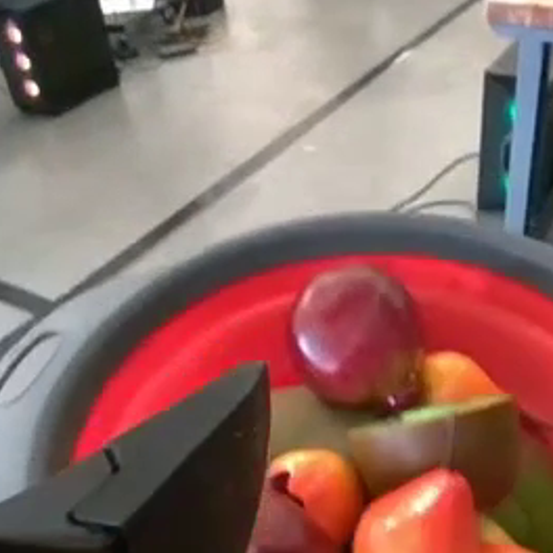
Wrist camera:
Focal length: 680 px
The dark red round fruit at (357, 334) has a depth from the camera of 8 inches.
